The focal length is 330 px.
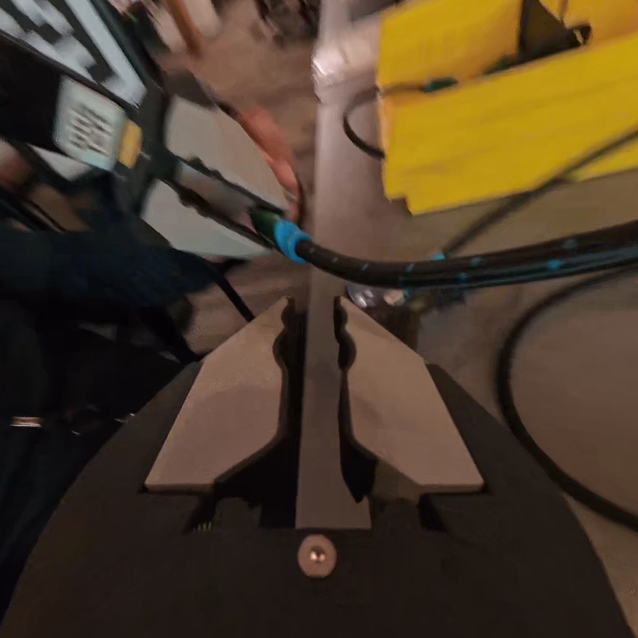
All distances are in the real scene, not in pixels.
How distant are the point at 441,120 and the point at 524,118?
0.196 feet

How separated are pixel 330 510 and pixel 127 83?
2.152ft

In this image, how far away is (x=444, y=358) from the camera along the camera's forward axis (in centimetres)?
23.1

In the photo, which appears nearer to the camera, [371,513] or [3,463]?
[371,513]

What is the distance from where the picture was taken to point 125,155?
8.15 inches

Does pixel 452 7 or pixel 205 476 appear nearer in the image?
pixel 205 476

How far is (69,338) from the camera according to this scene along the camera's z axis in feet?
1.21

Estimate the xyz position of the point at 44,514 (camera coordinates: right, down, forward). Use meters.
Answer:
(-0.222, 0.159, 0.256)

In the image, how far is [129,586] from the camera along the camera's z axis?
0.04 metres

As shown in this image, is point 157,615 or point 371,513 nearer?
point 157,615

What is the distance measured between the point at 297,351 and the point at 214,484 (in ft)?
0.94

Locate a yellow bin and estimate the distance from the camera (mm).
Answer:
(517, 109), 240 mm

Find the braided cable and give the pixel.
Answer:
(474, 261)

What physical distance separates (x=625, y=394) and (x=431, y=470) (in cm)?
19.4

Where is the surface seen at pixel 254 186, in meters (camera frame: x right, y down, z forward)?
(-0.025, -0.051, 0.129)

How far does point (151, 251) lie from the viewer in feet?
1.24

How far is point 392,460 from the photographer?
67mm

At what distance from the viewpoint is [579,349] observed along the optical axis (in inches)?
8.18

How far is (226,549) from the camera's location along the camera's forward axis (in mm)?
49
